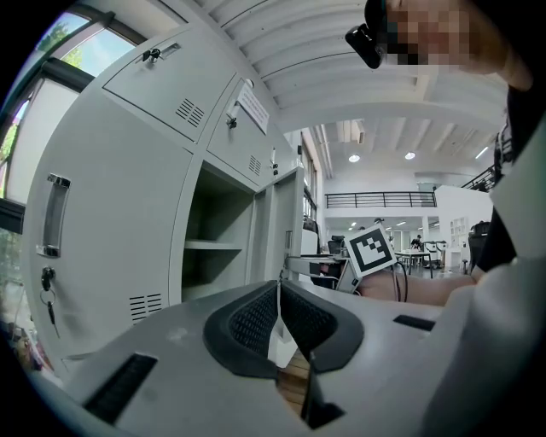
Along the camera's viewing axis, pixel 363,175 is 219 inches out.
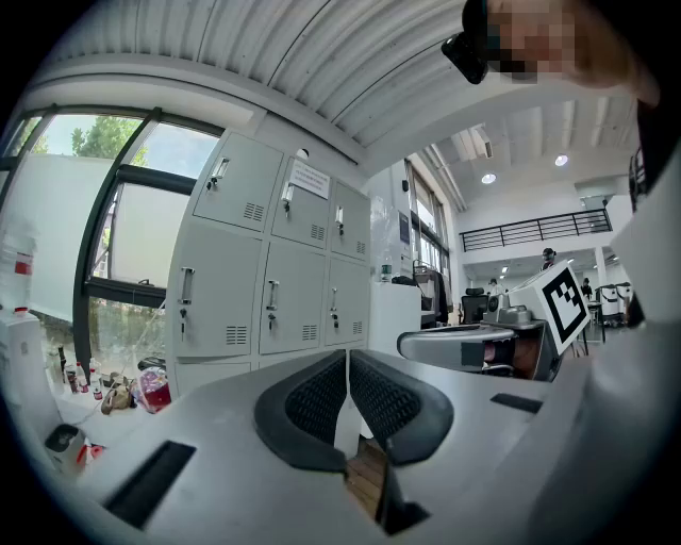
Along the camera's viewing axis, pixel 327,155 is 56 inches out.
